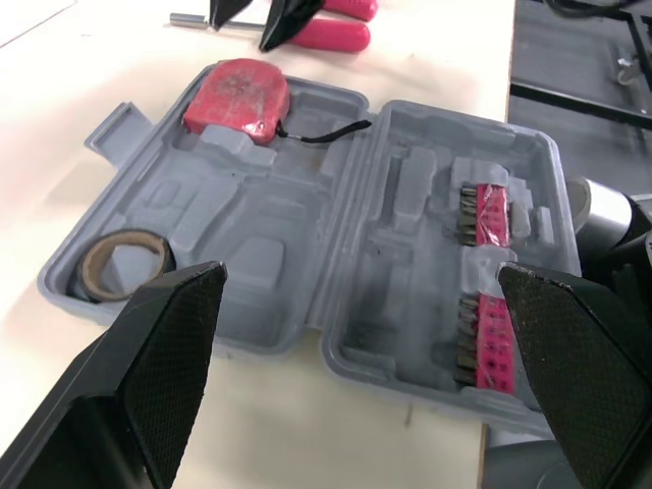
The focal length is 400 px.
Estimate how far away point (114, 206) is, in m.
0.21
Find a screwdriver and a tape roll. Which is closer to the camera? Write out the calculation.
Screwdriver: at (340, 36), depth ≈ 34.4 cm
Tape roll: at (601, 209), depth ≈ 26.4 cm
Compare the depths: 26.4 < 34.4
Closer: tape roll
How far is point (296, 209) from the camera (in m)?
0.23
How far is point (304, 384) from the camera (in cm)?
17.3
